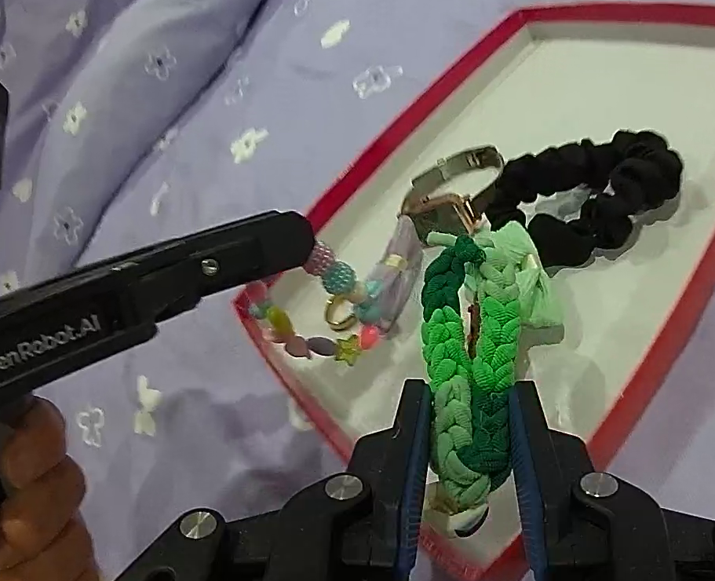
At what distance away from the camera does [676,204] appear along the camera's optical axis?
16.5 cm

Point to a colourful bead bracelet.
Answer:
[337, 281]

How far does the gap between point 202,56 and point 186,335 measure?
0.46m

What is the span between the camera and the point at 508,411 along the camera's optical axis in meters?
0.11

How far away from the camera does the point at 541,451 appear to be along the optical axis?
8.8 centimetres

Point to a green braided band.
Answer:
(475, 359)

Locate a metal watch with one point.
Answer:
(451, 187)

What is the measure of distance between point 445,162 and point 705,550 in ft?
0.78

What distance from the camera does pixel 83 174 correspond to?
561 millimetres

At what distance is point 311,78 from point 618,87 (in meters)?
0.30

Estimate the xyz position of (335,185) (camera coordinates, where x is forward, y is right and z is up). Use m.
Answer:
(0.289, -0.014, 0.063)

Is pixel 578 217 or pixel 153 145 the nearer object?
pixel 578 217

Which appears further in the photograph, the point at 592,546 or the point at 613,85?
the point at 613,85

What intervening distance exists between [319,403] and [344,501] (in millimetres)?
145

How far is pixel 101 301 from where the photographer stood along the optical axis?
0.347ft

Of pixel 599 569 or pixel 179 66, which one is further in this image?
pixel 179 66

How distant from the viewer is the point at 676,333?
124mm

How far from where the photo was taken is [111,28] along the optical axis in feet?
2.01

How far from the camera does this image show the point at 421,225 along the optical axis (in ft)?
0.76

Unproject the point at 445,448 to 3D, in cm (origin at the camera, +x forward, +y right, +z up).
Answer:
(11.3, 2.0, -3.9)

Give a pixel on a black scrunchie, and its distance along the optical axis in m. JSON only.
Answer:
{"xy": [604, 195], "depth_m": 0.167}
